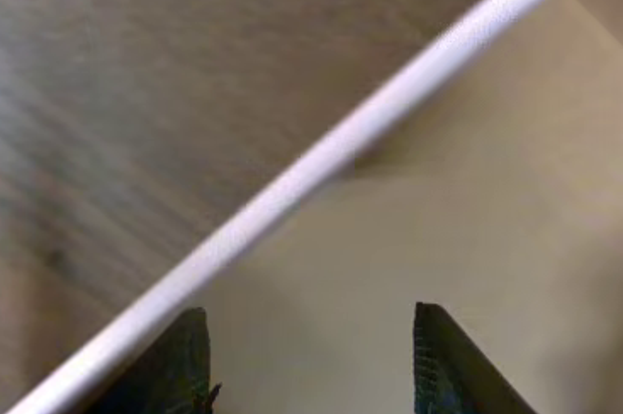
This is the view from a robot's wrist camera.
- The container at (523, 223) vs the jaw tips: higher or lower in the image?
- higher
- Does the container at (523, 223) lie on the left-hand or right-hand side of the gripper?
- right
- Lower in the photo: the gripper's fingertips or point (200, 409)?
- point (200, 409)
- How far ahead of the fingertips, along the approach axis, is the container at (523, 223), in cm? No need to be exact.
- 5 cm
